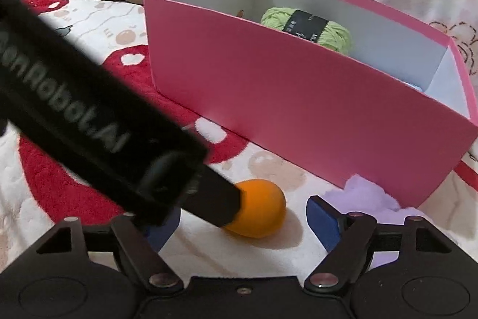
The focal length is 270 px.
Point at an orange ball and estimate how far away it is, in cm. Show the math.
Pixel: (261, 215)
Edges: (250, 237), (266, 180)
Span in pixels = √((266 - 250)² + (237 - 180)²) = 59 px
True span ≈ 3.9 cm
Depth = focal length × true span / span in pixels = 270 × 3.9 / 59 = 17.8 cm
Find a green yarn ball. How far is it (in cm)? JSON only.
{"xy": [335, 38], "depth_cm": 28.2}
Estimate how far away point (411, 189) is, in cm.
16.8
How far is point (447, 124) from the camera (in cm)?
12.7
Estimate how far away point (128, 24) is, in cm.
40.9
